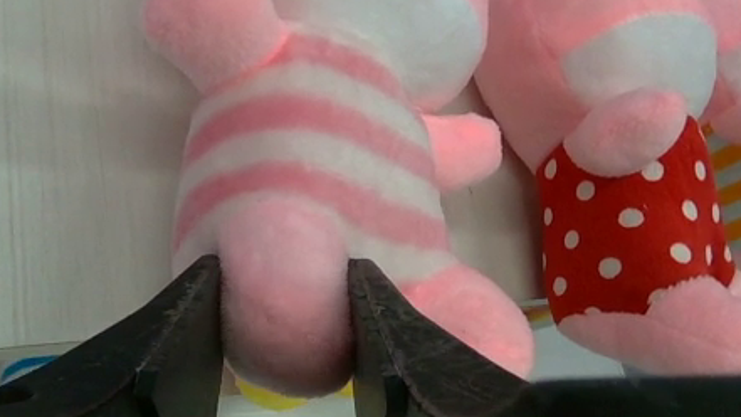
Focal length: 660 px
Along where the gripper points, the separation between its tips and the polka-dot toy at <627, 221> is 5.7 cm.
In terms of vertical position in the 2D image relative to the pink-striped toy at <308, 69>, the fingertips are further down.
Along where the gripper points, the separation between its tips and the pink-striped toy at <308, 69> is 4.6 cm.
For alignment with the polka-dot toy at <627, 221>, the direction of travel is right.
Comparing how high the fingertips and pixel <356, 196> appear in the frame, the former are lower.
